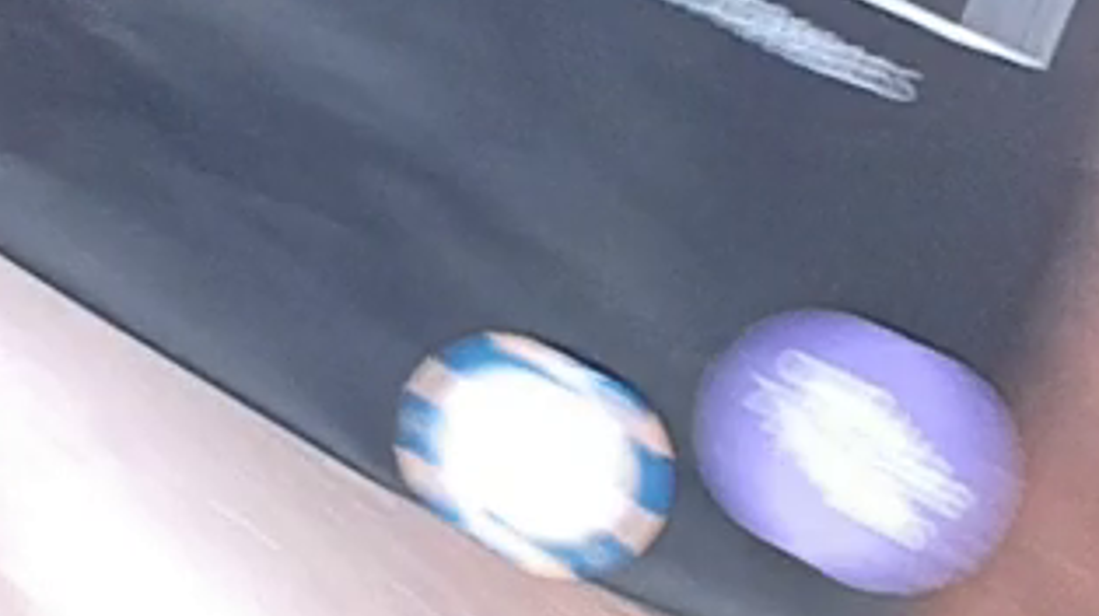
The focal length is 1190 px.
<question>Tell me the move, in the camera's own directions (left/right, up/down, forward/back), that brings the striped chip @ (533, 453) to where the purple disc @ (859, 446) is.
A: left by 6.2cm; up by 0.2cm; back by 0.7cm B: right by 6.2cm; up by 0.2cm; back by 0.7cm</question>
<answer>B</answer>
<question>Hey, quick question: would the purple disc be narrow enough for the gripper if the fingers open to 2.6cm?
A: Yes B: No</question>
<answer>B</answer>
